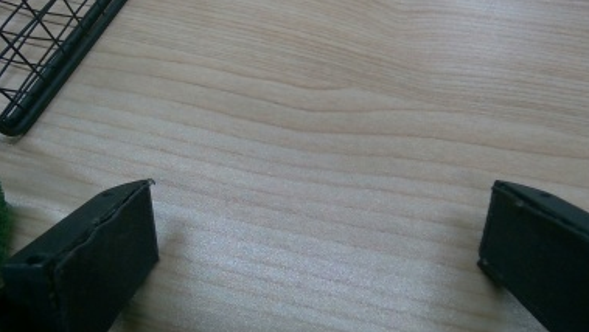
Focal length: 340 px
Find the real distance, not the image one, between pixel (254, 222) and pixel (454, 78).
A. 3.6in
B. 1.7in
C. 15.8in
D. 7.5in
A.
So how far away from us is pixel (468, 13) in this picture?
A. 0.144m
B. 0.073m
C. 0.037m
A.
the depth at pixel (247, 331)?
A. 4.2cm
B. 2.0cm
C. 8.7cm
C.
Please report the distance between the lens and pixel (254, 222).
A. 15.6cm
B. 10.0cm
B.
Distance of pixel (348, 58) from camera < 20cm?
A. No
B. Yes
B.
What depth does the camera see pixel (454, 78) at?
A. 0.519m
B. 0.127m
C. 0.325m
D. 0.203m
B.
